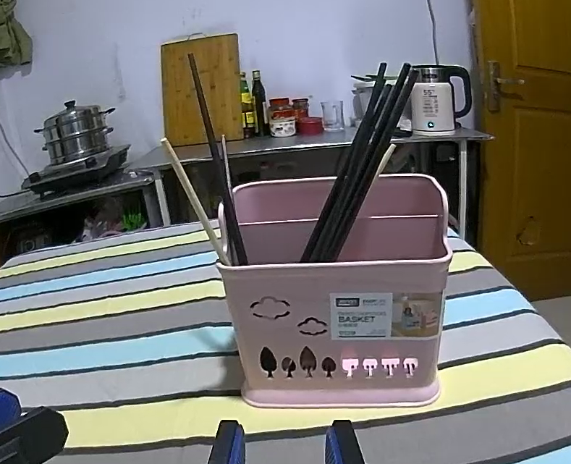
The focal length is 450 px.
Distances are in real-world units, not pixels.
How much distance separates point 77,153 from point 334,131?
0.94 meters

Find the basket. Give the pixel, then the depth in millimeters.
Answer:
[339, 316], 274 millimeters

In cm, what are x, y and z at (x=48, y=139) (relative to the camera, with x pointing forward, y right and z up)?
(145.0, -84.9, 37.6)

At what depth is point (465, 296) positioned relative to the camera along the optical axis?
0.42m

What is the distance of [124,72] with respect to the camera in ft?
5.58

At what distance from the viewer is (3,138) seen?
1.62 metres

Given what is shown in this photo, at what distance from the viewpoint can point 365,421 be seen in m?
0.28

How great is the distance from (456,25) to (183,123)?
1.22 meters

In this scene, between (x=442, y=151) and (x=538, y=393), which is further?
(x=442, y=151)

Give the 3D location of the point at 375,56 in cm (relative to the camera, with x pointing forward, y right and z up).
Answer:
(172.9, 36.6, 74.2)

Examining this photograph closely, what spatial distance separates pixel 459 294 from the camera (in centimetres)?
42.6

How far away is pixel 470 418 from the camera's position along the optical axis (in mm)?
266

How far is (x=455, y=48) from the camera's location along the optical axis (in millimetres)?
1728

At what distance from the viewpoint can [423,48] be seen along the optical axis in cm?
172.6

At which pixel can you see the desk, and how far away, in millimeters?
[502,461], 227 millimeters

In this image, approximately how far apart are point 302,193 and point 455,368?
0.18 meters

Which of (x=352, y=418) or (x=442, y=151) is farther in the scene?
(x=442, y=151)

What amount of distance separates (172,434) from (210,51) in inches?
64.45

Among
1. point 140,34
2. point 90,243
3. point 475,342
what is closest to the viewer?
point 475,342

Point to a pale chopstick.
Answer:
[192, 197]
